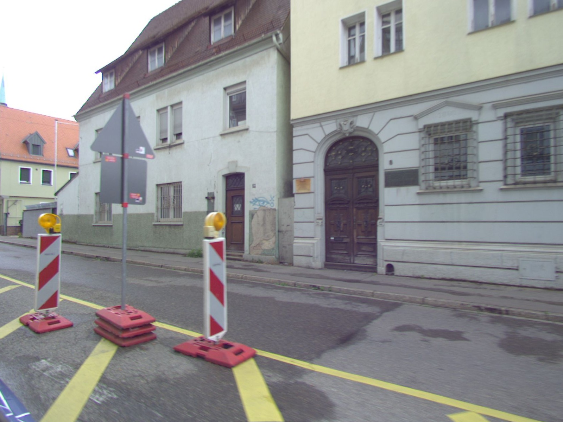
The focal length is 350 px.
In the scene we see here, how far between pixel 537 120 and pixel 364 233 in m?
4.60

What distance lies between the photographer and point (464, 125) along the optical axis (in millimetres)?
8300

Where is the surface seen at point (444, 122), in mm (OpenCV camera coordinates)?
(3877, -2046, 8464)

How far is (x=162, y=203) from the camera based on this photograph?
1525 centimetres

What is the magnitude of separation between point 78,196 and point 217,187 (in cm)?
1111

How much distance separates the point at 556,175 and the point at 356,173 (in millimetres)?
4413

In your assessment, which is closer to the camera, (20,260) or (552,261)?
(552,261)

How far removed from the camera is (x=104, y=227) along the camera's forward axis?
17.5 meters

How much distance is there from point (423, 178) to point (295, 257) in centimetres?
419

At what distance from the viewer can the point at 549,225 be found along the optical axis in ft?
23.9

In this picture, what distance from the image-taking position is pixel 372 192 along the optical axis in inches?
381

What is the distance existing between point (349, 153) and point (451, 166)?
274 centimetres

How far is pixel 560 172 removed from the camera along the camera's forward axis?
7.42 metres

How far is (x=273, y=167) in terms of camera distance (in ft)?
36.7

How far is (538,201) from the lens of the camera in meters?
7.36

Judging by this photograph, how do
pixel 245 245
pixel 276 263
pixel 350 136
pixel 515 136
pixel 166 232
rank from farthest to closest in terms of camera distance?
pixel 166 232, pixel 245 245, pixel 276 263, pixel 350 136, pixel 515 136

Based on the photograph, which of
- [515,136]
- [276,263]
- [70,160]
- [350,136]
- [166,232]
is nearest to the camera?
[515,136]

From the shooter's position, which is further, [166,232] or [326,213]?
[166,232]

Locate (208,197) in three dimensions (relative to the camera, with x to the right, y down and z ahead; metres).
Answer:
(-2.68, -0.49, 12.89)

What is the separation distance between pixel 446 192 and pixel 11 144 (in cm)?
3975

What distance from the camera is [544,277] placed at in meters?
7.20

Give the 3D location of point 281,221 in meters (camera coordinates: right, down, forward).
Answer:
(-0.01, 0.32, 11.16)

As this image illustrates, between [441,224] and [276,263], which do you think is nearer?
[441,224]
